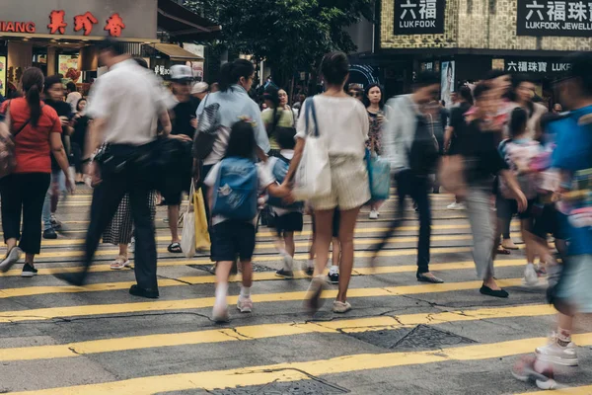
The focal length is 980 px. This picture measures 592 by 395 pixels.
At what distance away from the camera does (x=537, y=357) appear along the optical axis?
231 inches

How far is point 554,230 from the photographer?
8641 mm

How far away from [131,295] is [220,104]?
1.82m

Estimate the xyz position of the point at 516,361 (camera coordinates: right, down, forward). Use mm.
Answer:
(1436, 1070, 6398)

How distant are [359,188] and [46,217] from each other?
5.62 m

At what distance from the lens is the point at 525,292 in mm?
8984

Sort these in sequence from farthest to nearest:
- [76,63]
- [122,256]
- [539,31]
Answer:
[539,31] > [76,63] > [122,256]

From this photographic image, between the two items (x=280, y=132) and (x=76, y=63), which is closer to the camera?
(x=280, y=132)

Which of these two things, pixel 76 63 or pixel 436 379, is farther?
pixel 76 63

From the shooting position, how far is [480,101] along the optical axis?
8242mm

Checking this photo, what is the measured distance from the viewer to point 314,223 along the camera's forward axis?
26.9ft

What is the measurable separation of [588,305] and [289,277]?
14.6 feet

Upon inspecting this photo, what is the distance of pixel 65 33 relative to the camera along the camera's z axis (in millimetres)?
23922

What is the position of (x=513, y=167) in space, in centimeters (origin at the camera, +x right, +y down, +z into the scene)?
(185, -26, 836)

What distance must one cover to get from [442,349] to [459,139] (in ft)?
7.17

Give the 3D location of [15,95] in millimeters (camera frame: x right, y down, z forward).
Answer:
(-3766, -1370, 13180)

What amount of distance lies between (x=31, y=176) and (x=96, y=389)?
389 centimetres

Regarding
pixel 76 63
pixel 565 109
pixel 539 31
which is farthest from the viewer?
pixel 539 31

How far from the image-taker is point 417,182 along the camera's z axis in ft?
28.8

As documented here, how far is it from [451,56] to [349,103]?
24.2 meters

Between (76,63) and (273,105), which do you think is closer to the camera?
(273,105)

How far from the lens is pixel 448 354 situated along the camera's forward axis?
6.57 m

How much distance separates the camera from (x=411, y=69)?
1303 inches
